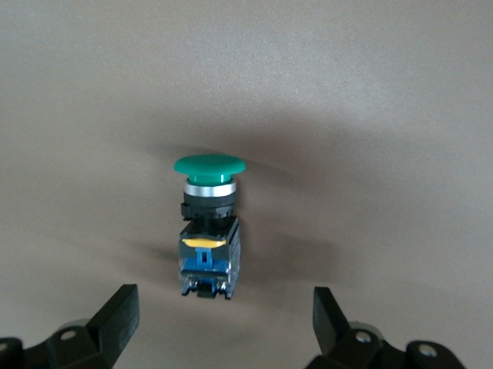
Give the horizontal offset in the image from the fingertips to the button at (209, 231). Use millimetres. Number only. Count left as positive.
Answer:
10
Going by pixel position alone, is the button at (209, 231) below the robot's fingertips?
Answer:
no
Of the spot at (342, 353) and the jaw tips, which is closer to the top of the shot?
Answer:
the jaw tips
